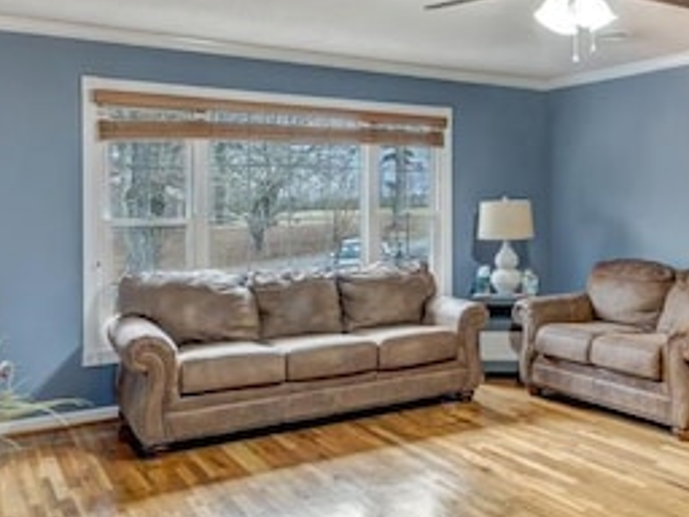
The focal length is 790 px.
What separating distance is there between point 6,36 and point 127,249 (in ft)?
4.60

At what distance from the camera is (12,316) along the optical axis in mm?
5102

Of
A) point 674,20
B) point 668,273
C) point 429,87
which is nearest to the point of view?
point 674,20

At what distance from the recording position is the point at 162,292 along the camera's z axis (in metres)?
5.03

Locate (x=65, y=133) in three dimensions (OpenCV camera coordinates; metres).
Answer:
(-1.58, -0.76, 5.16)

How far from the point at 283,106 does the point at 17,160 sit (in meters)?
1.61

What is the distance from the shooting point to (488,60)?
577 cm

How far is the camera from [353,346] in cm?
486

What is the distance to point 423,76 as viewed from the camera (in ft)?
20.1

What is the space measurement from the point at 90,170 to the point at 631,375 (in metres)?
3.47

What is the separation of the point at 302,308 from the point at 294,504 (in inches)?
70.4

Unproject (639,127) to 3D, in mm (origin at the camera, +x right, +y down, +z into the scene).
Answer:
(2237, -992, 5686)

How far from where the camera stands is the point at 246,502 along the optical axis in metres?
3.72

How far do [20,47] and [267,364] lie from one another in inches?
91.7

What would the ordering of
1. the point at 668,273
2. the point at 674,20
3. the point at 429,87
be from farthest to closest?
the point at 429,87 → the point at 668,273 → the point at 674,20

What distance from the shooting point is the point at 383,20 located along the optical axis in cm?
459

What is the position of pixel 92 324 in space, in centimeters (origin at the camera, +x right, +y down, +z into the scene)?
(-145, 38, 531)

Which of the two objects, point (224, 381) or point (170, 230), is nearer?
point (224, 381)

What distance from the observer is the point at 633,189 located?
5767mm

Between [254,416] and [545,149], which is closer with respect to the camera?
[254,416]

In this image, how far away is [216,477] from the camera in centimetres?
408

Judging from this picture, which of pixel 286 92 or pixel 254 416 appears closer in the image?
pixel 254 416

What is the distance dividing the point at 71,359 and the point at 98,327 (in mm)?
228
